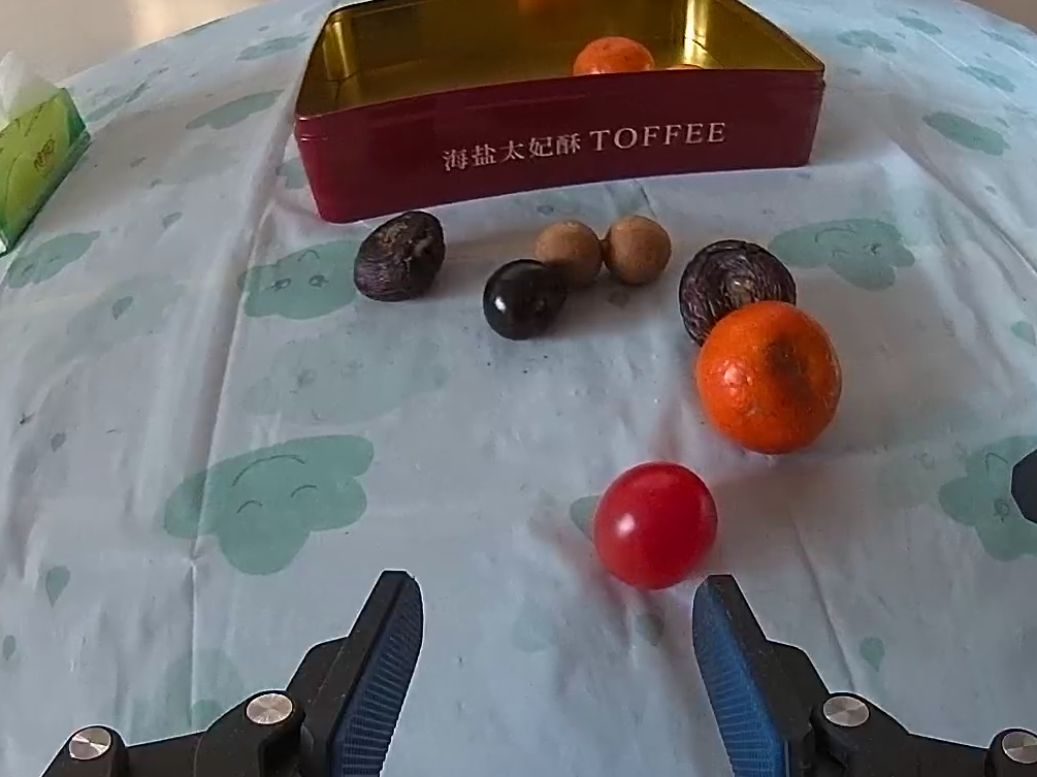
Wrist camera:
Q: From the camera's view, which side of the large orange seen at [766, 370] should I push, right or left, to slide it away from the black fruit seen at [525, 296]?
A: left
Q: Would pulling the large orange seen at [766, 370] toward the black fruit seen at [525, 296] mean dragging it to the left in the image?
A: yes
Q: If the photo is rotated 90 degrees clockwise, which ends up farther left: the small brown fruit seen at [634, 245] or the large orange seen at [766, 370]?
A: the large orange
